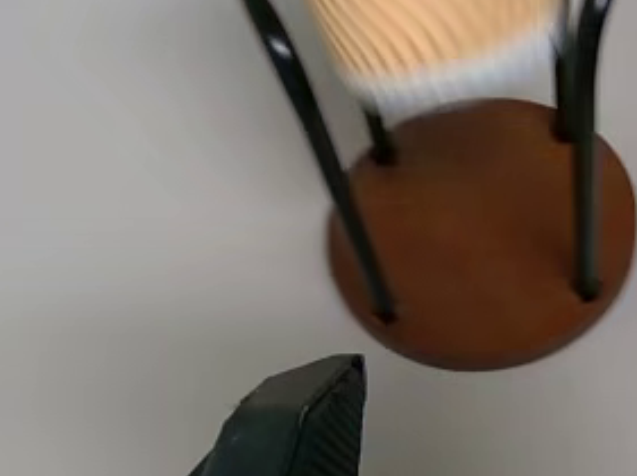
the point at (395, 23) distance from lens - 7.5 inches
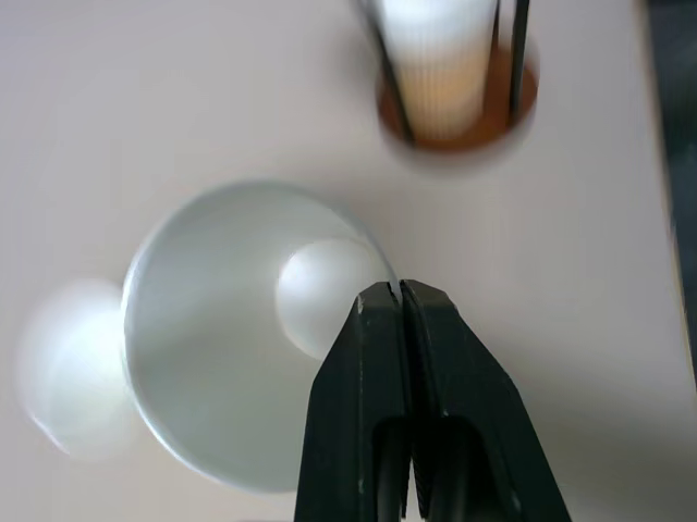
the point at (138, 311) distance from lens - 4.4 inches
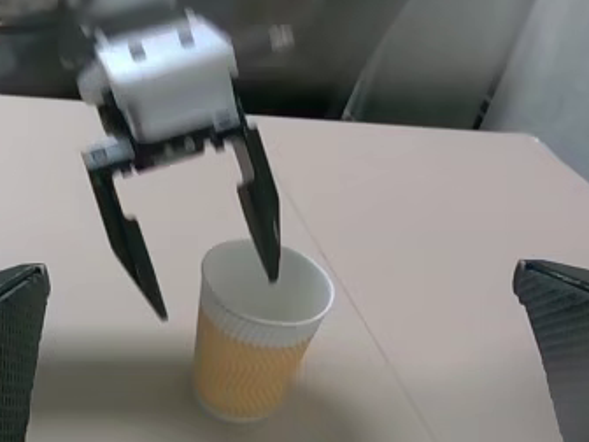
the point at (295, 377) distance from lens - 17.7 inches
